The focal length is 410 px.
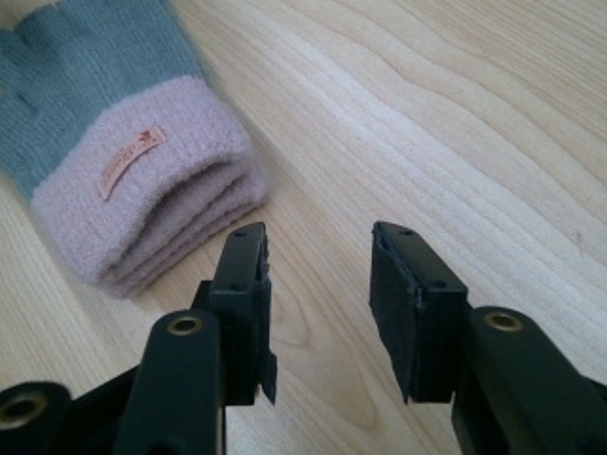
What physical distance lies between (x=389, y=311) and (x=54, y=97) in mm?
189

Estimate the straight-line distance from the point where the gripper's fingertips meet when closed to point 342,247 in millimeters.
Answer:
54

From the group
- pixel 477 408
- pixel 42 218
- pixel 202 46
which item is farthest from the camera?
pixel 202 46

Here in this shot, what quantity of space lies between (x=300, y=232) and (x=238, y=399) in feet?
0.316

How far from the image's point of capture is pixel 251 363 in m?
0.077

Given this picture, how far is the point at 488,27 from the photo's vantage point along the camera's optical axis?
191mm

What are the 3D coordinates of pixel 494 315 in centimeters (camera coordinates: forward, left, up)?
(7.1, -3.2, -1.5)

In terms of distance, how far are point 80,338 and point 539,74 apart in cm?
22.3

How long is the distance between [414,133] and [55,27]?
0.184 m

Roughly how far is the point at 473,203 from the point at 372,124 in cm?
5.4

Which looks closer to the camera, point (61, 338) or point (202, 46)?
point (61, 338)

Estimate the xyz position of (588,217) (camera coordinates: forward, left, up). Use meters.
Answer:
(0.160, -0.108, 0.004)

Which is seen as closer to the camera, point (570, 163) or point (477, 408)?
point (477, 408)

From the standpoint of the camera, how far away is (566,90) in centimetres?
17.7

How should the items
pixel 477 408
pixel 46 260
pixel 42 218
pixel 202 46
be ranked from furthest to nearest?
pixel 202 46 > pixel 46 260 > pixel 42 218 > pixel 477 408

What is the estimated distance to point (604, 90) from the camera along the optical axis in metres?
0.176

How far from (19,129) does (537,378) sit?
0.725 feet

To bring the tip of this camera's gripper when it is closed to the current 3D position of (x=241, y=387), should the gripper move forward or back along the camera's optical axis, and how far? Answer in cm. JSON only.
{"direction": "back", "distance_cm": 3.5}

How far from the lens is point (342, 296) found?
0.521 ft

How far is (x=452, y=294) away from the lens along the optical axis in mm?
71

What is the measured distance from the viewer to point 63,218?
0.149m

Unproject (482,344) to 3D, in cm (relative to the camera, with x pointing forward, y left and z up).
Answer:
(6.4, -2.7, -1.8)

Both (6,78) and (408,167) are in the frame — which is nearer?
(408,167)

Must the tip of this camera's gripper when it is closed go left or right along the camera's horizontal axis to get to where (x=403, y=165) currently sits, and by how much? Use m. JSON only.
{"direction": "right", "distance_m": 0.037}

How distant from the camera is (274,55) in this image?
199 mm

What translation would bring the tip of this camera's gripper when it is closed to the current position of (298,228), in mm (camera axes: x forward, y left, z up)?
(57, 6, 6)

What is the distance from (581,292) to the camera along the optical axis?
0.498 feet
